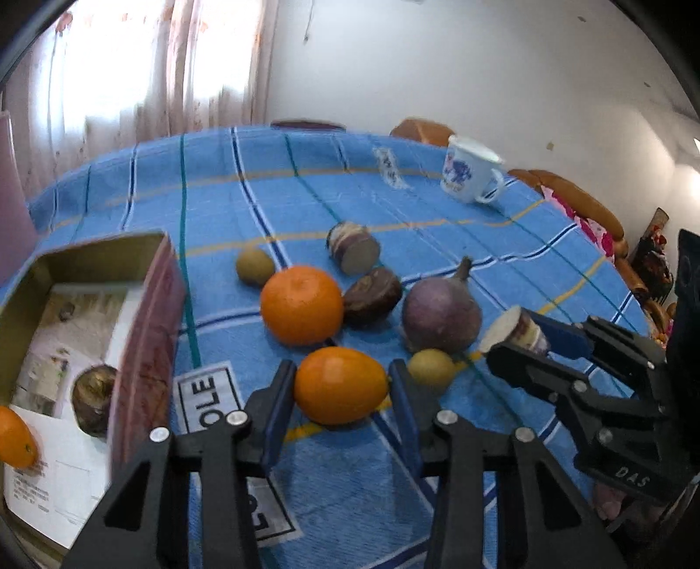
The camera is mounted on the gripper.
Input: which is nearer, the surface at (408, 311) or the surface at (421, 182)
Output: the surface at (408, 311)
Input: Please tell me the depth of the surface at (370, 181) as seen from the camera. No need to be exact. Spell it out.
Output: three hundred sixty-eight millimetres
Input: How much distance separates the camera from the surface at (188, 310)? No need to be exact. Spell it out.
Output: one hundred fifty-six millimetres
